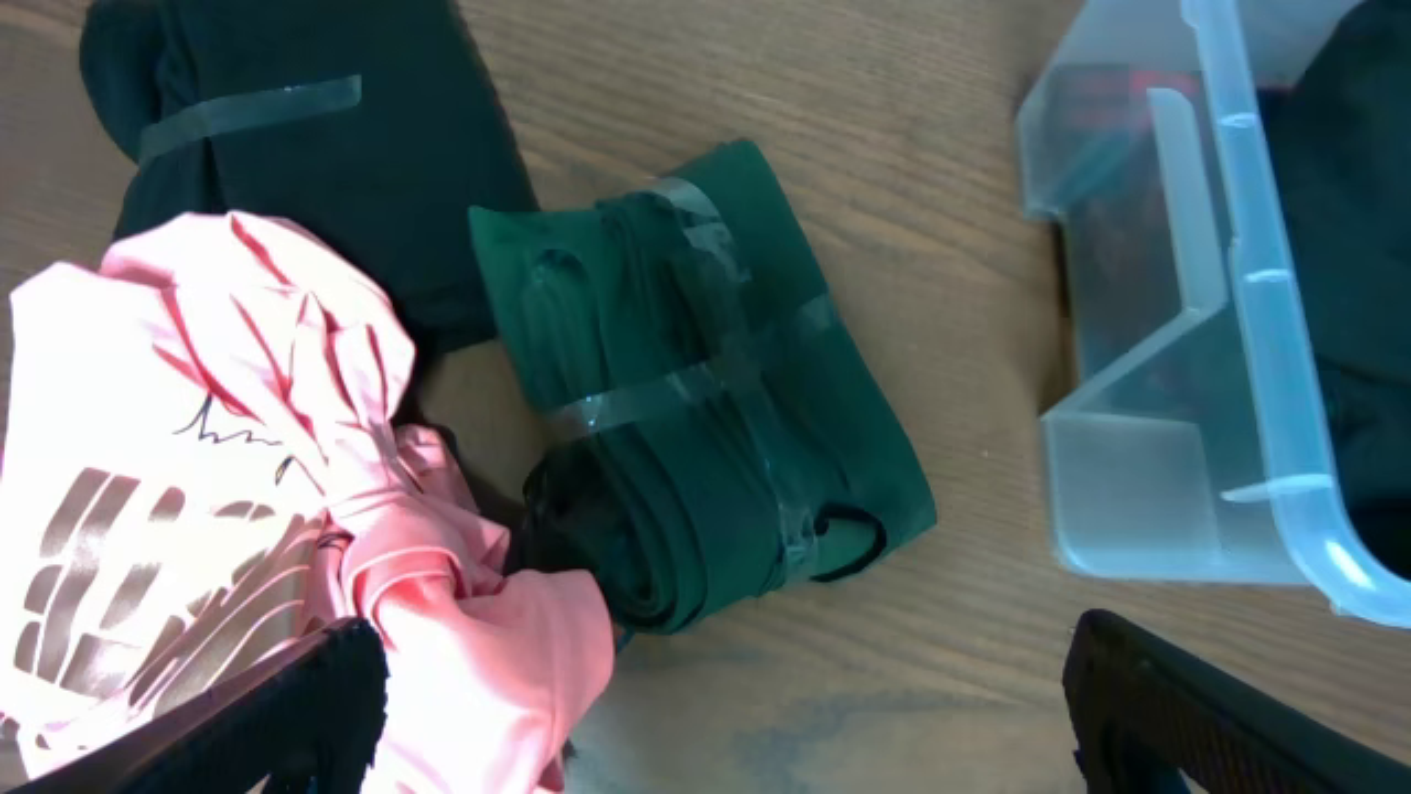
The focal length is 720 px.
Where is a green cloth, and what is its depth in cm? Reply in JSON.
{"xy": [664, 499], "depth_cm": 23.2}
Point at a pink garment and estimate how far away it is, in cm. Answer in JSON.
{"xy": [228, 510], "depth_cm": 22.2}
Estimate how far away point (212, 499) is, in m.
0.22
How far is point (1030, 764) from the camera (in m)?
0.27
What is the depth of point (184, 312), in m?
0.22
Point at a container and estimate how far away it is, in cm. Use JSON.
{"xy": [1118, 100], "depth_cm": 27.8}
